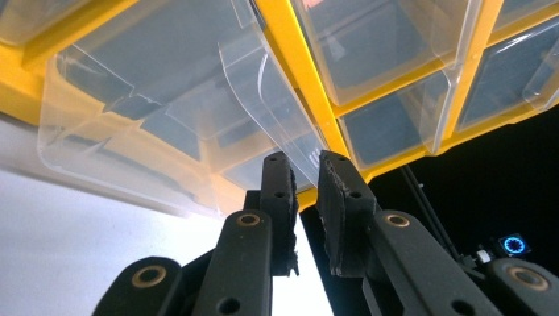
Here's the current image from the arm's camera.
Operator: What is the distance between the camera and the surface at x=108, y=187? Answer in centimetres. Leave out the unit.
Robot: 14.9
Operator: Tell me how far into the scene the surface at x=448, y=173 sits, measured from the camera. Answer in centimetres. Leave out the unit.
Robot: 227.6
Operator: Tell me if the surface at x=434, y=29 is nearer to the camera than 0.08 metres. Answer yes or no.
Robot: No.
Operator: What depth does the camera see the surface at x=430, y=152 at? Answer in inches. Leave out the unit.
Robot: 10.9
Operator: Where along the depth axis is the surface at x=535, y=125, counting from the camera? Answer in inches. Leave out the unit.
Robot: 85.3
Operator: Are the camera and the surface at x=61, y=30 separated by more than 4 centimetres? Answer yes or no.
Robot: Yes.
